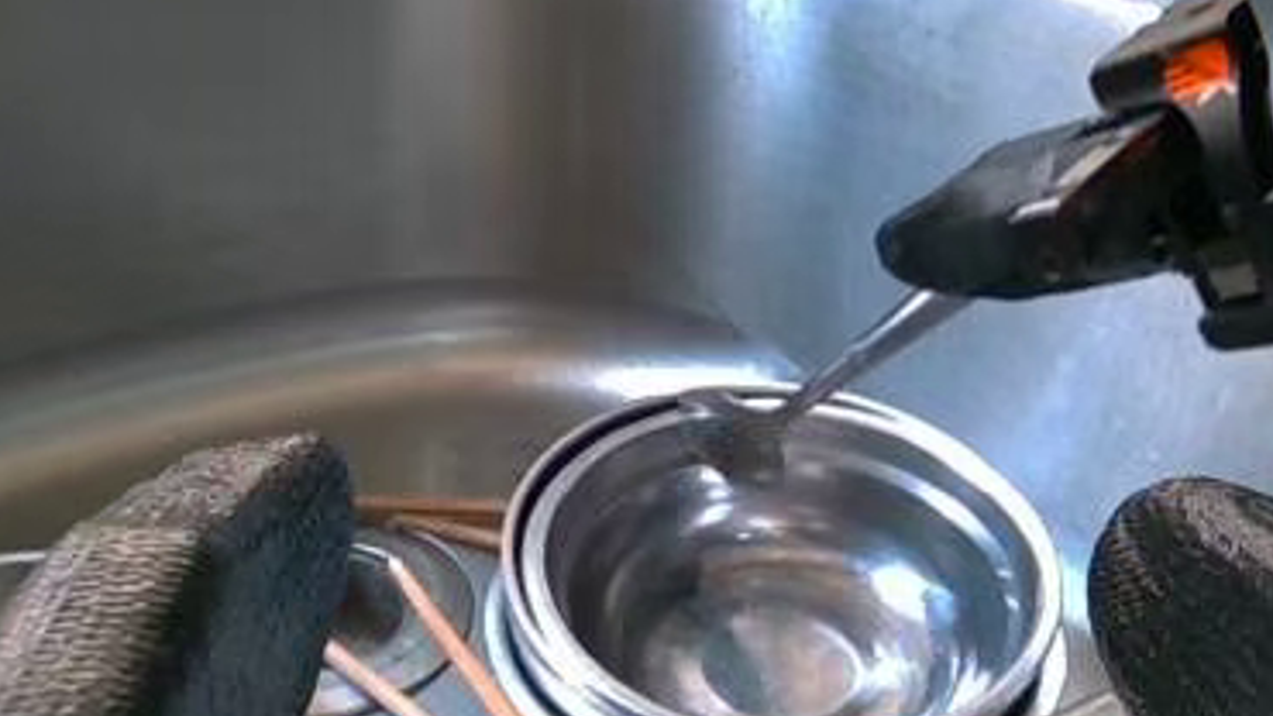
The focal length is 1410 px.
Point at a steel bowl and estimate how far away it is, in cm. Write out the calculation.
Location: (817, 624)
Edge pixels: (507, 597), (1057, 597)
Apparent span = 1057 − 507 = 550 px
Physical span ≈ 14.5 cm
Distance from the camera = focal length × physical span ÷ apparent span = 1410 × 14.5 ÷ 550 = 37.2 cm
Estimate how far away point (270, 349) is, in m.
0.537
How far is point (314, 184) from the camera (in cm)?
53.1
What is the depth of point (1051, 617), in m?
0.364
